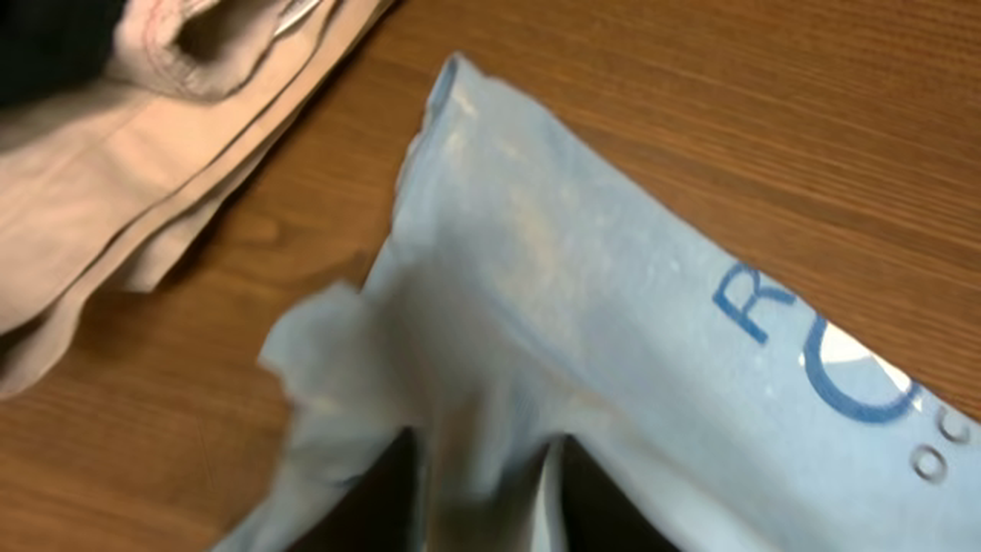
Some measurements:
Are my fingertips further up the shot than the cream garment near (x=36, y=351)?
no
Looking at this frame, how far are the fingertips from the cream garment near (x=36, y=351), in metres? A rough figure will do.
roughly 0.14m
